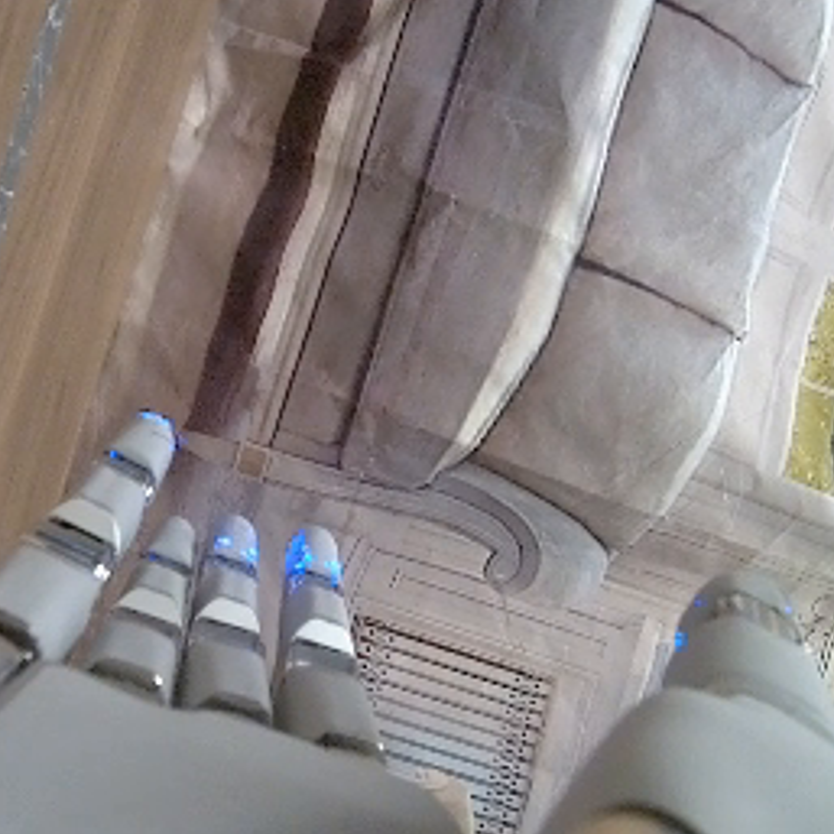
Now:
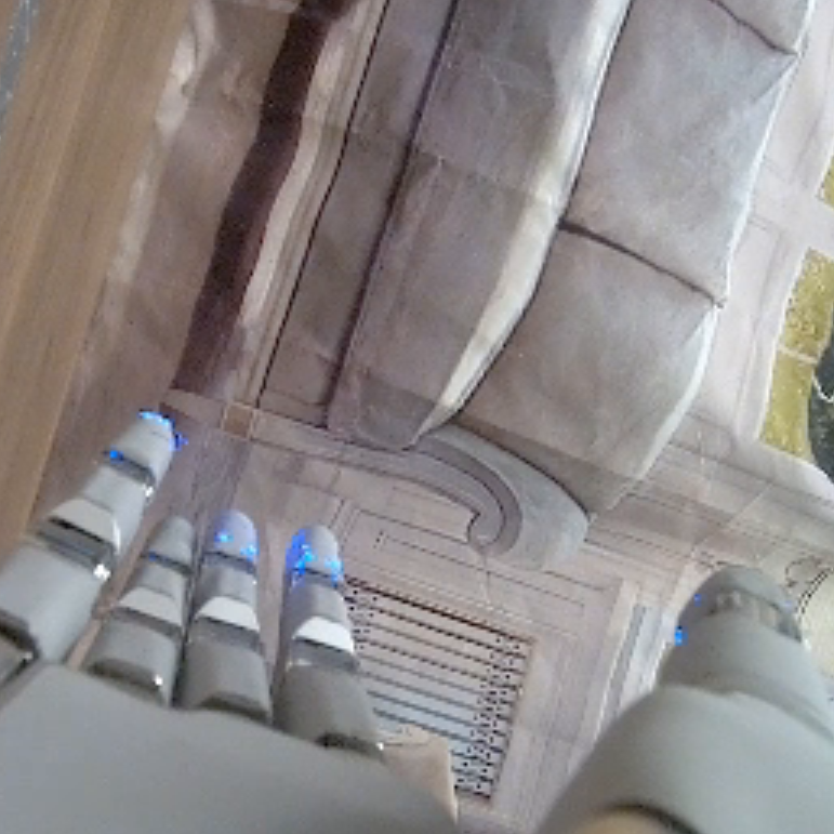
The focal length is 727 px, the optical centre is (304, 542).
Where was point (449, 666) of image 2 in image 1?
[470, 708]
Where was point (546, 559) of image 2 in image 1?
[567, 597]
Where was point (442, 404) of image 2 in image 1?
[459, 442]
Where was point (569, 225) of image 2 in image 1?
[585, 261]
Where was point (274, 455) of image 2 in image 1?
[287, 495]
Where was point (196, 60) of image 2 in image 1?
[208, 103]
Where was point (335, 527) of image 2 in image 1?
[350, 566]
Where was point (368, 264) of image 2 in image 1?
[382, 303]
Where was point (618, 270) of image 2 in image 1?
[635, 306]
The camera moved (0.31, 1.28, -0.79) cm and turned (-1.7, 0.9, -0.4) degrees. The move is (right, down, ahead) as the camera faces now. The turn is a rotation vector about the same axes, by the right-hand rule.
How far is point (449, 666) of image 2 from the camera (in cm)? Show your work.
Match in image 1: (470, 708)
Lens distortion: small, but non-square pixels can throw off triangulation
Depth by eye: about 63.1 cm
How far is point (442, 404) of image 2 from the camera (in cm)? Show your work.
Match in image 1: (459, 442)
Lens distortion: small, but non-square pixels can throw off triangulation
Depth by eye: about 54.5 cm
